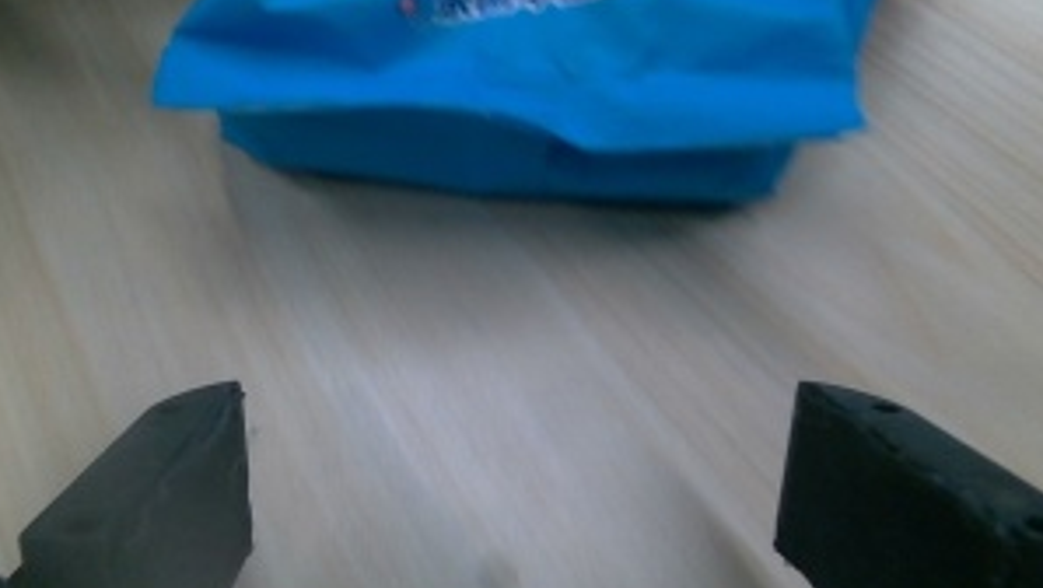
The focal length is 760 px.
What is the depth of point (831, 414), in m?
0.079
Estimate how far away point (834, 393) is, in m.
0.080
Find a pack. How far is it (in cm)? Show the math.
Location: (530, 68)
Edge pixels: (155, 84), (859, 84)
Apparent size = 859 - 155 = 704 px
True size: about 12.7 cm
Depth = focal length * true size / apparent size = 760 * 12.7 / 704 = 13.7 cm
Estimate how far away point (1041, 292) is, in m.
0.140
